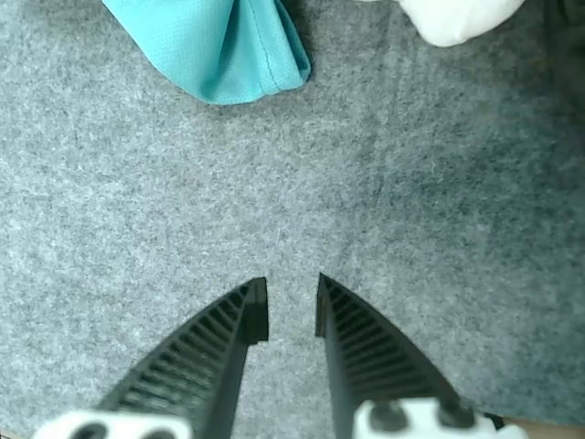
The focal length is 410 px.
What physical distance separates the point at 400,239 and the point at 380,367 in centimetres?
8.7

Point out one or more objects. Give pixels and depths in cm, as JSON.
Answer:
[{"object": "teal shirt", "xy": [218, 45], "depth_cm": 16.2}]

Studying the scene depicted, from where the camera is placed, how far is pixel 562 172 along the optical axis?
0.153 meters

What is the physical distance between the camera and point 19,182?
0.210 m

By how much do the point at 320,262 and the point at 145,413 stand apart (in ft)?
0.364

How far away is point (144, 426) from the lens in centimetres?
7.3

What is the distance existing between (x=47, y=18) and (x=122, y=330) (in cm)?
15.4

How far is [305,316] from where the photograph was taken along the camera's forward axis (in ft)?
0.608

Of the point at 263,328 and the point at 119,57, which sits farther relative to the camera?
the point at 119,57

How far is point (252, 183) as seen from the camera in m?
0.182

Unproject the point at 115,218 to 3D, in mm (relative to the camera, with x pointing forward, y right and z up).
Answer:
(201, -85, 1)

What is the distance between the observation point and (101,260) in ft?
0.678

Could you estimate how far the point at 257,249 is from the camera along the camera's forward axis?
7.33 inches

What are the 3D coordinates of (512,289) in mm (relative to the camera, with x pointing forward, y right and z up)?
(163, 87, -27)

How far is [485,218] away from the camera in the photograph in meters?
0.161

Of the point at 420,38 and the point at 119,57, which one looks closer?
the point at 420,38

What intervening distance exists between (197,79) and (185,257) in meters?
0.081

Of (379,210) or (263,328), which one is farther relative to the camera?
(379,210)
